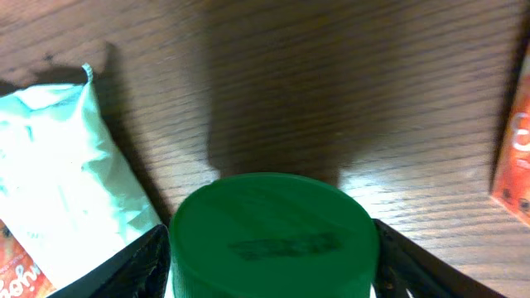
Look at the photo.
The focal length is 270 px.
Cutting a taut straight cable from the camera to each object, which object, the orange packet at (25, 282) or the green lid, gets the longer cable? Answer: the orange packet
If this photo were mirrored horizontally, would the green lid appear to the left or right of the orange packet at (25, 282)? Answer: left
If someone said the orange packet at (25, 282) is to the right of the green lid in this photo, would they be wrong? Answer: yes
